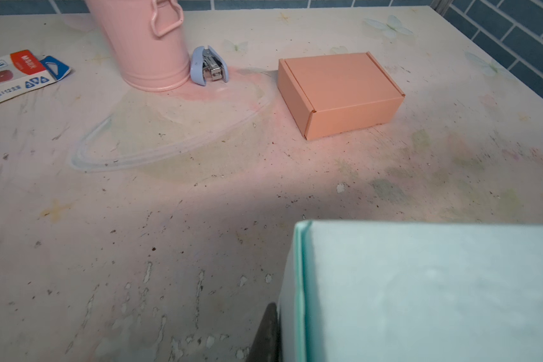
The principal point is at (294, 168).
Report the 3D vector pointing from the gripper's fingertips to the small stapler. Axes: x forward, y right, z up. Units: cm.
Answer: (21.3, -11.4, 21.9)
